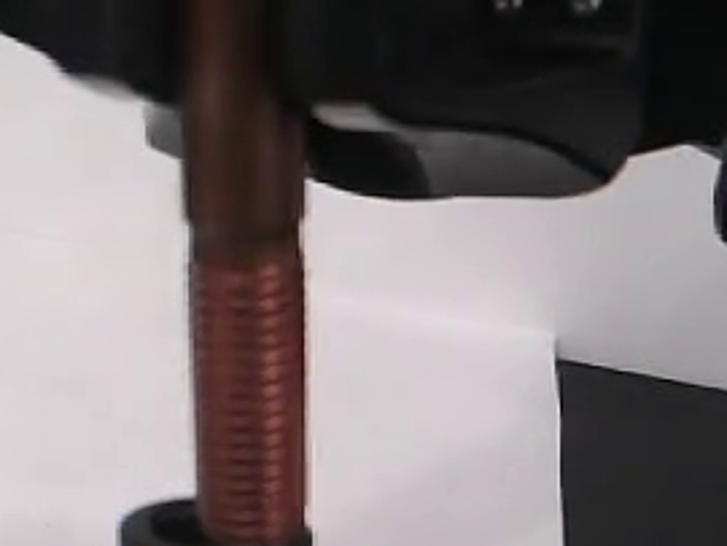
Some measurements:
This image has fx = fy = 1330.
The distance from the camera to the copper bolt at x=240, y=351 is 110mm.
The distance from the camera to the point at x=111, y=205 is 724mm.
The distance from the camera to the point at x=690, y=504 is 648mm.
